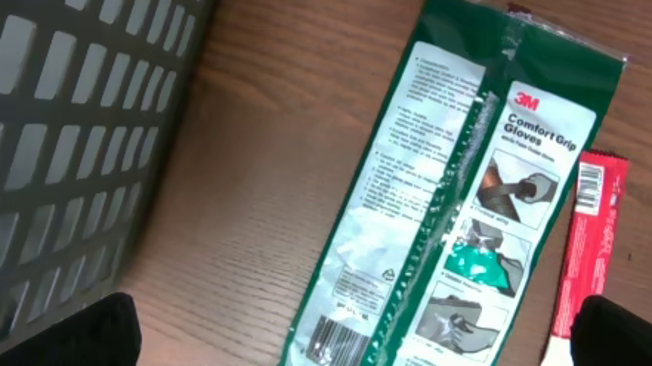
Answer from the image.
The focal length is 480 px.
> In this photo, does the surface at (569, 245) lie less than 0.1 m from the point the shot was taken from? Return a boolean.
false
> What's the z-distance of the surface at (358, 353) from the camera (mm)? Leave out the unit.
328
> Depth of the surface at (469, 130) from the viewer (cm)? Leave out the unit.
30.9
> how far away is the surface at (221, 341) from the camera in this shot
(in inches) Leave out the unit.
14.1
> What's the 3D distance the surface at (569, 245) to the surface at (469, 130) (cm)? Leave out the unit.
10.0
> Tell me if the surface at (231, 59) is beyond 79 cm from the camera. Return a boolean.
false
